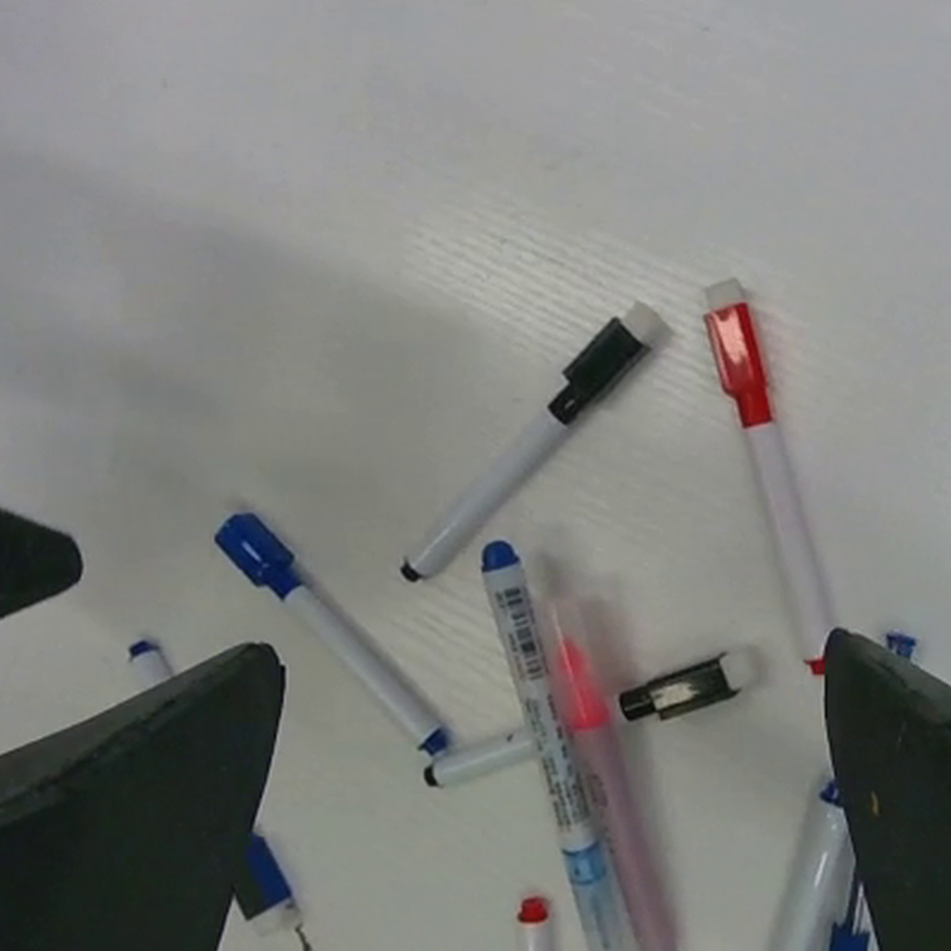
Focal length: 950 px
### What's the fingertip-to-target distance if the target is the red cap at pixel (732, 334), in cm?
13.9cm.

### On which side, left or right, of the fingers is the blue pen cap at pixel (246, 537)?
Left.

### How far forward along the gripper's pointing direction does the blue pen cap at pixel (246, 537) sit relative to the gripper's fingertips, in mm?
118mm.

